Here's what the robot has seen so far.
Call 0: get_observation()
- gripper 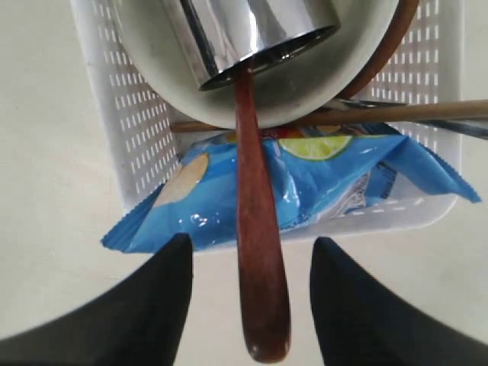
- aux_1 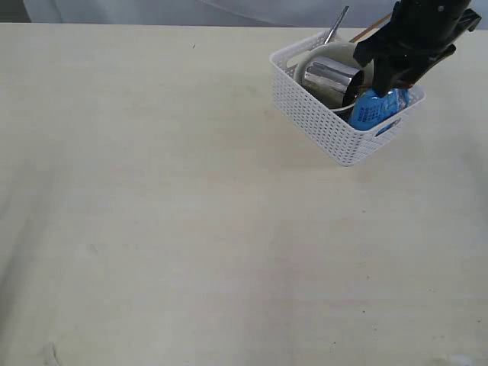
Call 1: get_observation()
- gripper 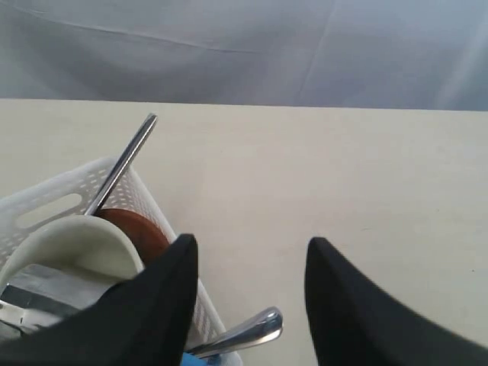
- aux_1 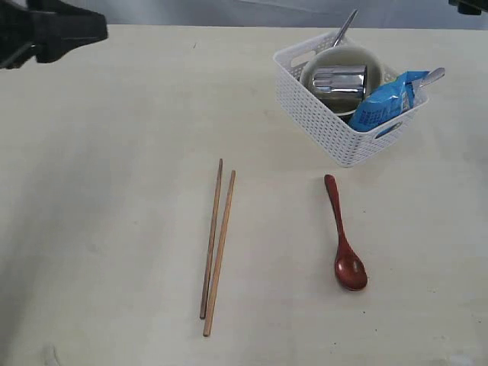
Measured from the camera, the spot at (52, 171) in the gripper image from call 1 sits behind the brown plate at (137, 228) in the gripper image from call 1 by 11.2 cm.
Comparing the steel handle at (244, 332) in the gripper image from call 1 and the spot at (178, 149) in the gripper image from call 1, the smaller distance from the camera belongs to the steel handle at (244, 332) in the gripper image from call 1.
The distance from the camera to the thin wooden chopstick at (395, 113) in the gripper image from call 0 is 16.0 cm.
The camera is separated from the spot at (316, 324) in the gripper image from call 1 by 10.5 cm.
